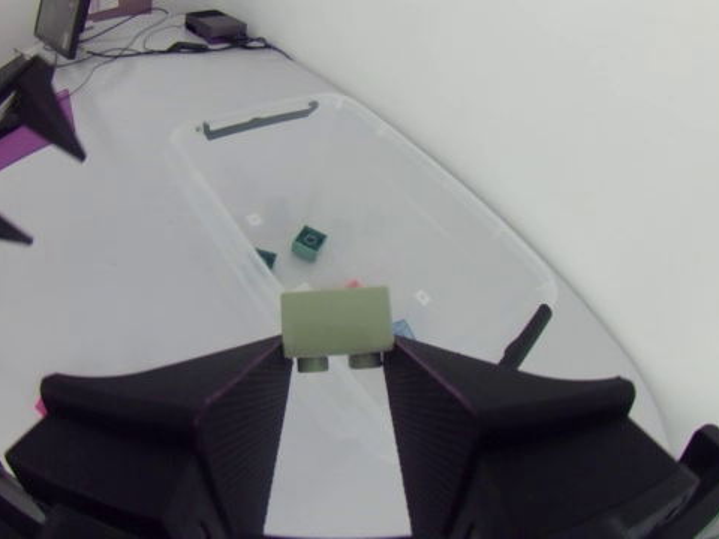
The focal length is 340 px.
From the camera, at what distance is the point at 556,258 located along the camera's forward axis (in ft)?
1.750

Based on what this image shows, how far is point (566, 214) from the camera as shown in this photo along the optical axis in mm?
486

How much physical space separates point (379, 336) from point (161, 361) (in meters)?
0.281

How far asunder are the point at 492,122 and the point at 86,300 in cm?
64.0

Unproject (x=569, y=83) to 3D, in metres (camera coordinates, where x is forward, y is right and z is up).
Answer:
(0.381, 0.320, 0.271)

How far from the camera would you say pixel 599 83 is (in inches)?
13.63

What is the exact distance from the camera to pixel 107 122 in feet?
1.482

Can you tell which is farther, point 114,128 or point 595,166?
point 114,128

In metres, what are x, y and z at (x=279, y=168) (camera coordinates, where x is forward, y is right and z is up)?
(0.338, -0.083, 0.105)

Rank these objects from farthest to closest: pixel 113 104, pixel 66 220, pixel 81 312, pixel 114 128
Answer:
pixel 113 104 > pixel 114 128 > pixel 66 220 > pixel 81 312

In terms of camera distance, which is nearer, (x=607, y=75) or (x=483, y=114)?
(x=607, y=75)

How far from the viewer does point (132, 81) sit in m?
0.546

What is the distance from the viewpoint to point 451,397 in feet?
0.175

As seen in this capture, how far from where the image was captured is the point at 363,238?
0.368m

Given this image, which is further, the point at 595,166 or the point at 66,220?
the point at 595,166

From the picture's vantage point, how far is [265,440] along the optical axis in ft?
0.249

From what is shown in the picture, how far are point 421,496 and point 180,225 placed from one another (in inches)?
16.02

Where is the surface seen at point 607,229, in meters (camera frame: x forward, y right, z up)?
(0.442, 0.401, 0.058)

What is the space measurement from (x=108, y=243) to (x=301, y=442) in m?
0.319

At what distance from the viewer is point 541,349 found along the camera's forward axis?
1.386ft

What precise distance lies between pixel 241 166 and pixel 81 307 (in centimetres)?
23.8

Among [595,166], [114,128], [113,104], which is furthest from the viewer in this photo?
[113,104]

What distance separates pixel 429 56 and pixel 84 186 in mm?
613
